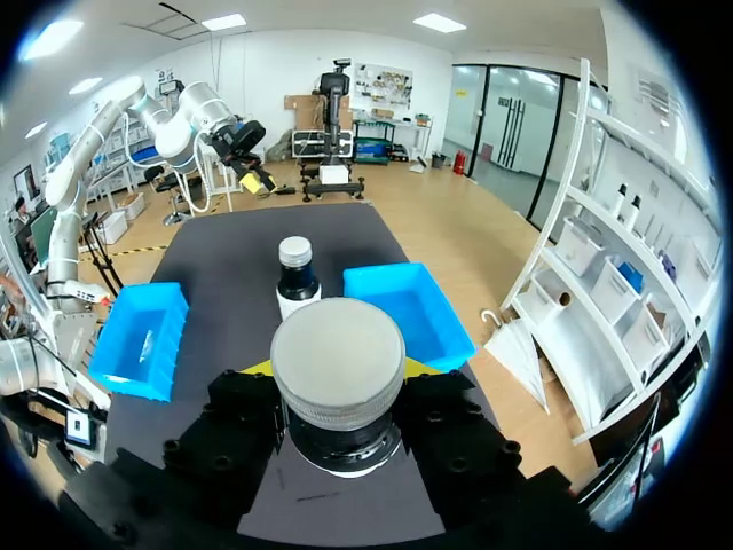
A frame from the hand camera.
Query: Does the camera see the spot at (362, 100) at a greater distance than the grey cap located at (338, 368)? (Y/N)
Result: Y
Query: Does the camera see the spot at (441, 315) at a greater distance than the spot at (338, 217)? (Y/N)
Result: N
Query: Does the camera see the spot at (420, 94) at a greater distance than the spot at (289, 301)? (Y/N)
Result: Y
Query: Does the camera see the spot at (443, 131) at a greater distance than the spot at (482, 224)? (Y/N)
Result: Y
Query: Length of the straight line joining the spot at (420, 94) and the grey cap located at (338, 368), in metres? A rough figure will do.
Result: 5.1 m
